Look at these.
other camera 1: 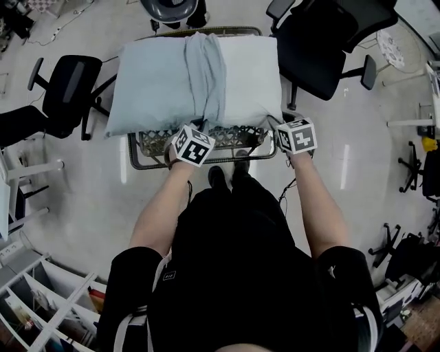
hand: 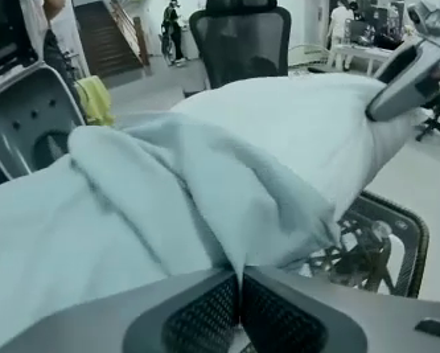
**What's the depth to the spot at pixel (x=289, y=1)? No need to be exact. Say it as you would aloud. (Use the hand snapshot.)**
One hundred nineteen inches.

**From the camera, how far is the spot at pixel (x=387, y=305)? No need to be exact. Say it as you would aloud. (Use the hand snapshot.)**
Two inches.

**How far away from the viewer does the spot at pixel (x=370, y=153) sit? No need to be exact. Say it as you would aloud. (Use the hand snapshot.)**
Six inches.

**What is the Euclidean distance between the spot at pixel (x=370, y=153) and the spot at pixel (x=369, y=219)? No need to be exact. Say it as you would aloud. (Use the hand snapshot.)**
Six inches.

